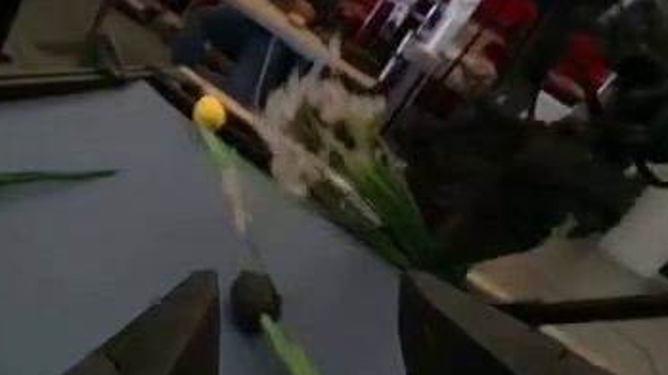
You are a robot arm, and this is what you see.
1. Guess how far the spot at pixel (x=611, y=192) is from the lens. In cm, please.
39.3 cm
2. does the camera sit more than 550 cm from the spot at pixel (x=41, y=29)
no
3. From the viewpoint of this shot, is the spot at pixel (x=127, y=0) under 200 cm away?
no
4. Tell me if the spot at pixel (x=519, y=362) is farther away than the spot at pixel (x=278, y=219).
no
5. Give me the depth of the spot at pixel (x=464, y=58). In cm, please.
280.8 cm
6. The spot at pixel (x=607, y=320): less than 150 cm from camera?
yes
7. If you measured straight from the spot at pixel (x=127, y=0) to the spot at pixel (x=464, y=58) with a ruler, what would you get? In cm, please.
303.5 cm
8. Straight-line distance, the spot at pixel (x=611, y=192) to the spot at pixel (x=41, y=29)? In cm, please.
339.6 cm
